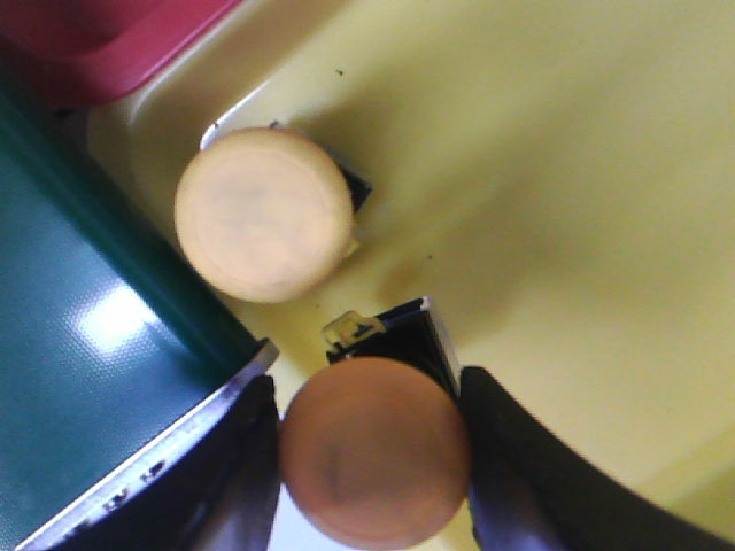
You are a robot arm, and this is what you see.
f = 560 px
(1) Tell me: the spot at pixel (x=689, y=389) or the spot at pixel (x=326, y=208), which is nearer the camera? Answer in a sentence.
Solution: Of the two, the spot at pixel (x=689, y=389) and the spot at pixel (x=326, y=208), the one nearest the camera is the spot at pixel (x=326, y=208).
(2) Tell me: the spot at pixel (x=153, y=502) or the spot at pixel (x=289, y=254), which is nearer the camera? Answer in a sentence.
Solution: Of the two, the spot at pixel (x=153, y=502) and the spot at pixel (x=289, y=254), the one nearest the camera is the spot at pixel (x=153, y=502).
(3) Could you estimate how far the spot at pixel (x=513, y=319) is from the camera? Answer in a sentence.
Solution: The spot at pixel (x=513, y=319) appears at a camera distance of 20.5 centimetres.
(4) How far back from the lens is the spot at pixel (x=703, y=359)? Answer in a sentence.
Solution: The estimated depth of the spot at pixel (x=703, y=359) from the camera is 20.7 centimetres.
(5) The spot at pixel (x=703, y=359) to the spot at pixel (x=289, y=254), how far? Answer in a sentence.
Solution: As the crow flies, the spot at pixel (x=703, y=359) to the spot at pixel (x=289, y=254) is 16.6 centimetres.
(6) I want to know how far the spot at pixel (x=686, y=147) is from the camera. Answer in a sentence.
Solution: From the lens, the spot at pixel (x=686, y=147) is about 19.2 centimetres away.
